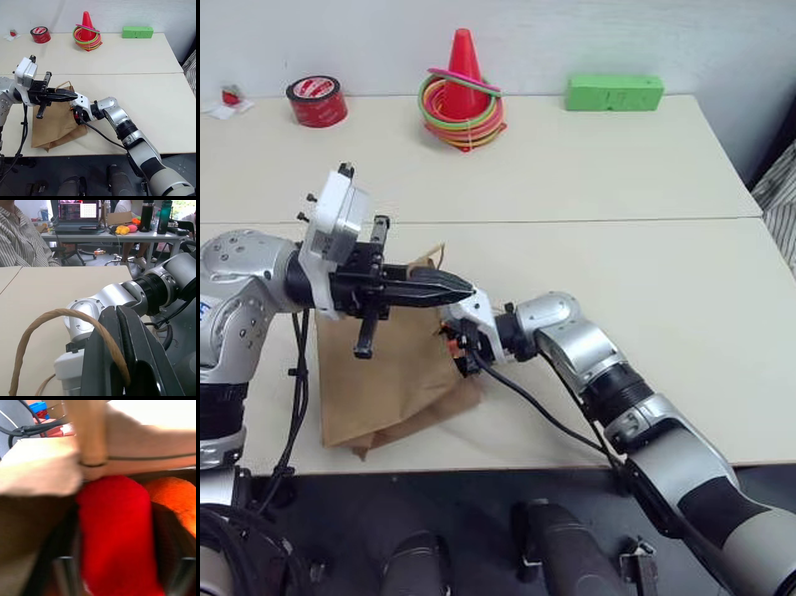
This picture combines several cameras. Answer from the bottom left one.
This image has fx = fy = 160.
dist the point at (123, 507) to the orange plush toy at (189, 510) (cm) ... 6
the point at (174, 525) distance to camera (cm) ... 7
the orange plush toy at (189, 510) observed depth (cm) ... 10
far object the point at (132, 568) vs the point at (195, 529) ... point at (195, 529)
depth of the red plush toy at (115, 530) (cm) ... 7
depth of the point at (108, 582) (cm) ... 7
